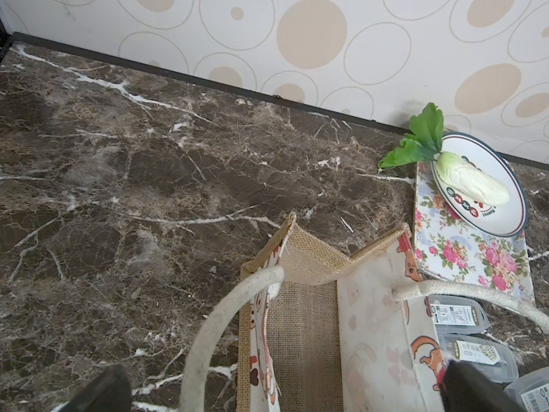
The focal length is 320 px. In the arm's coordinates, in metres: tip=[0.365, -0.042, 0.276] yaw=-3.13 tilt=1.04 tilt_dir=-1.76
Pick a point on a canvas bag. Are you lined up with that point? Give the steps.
Canvas bag: pixel (309, 351)
Where the gripper would land, going straight down: (202, 398)
Error right in the picture ~ 0.111 m
Error up in the picture ~ 0.043 m
Picture right, in the arm's axes = (cos(yaw), sin(yaw)) = (cos(-3.13), sin(-3.13)) = (-1.000, -0.012)
Picture up, in the arm's axes = (-sin(yaw), cos(yaw)) = (0.012, -1.000)
Move = error right * picture right + error up * picture up = 0.111 * (-1.000, -0.012) + 0.043 * (0.012, -1.000) = (-0.110, -0.044) m
Target = tip + move = (0.365, -0.042) + (-0.110, -0.044) = (0.255, -0.086) m
Length of the move = sqrt((-0.110)**2 + (-0.044)**2) = 0.118 m
Lined up (within 0.02 m)? 0.118 >= 0.02, so no
